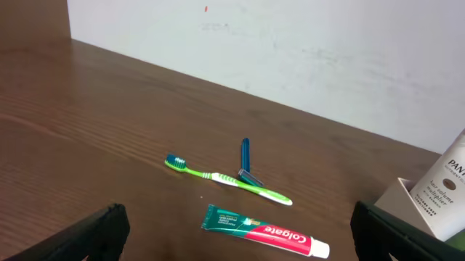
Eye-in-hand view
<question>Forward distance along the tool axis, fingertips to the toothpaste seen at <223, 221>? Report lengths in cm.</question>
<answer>12.5 centimeters</answer>
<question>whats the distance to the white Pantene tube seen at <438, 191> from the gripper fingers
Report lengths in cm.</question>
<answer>25.7 centimeters</answer>
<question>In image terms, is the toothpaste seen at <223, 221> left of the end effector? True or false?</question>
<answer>True</answer>
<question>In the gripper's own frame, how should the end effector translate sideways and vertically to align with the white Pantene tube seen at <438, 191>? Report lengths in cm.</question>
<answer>Right: 21.0 centimeters / down: 8.9 centimeters</answer>
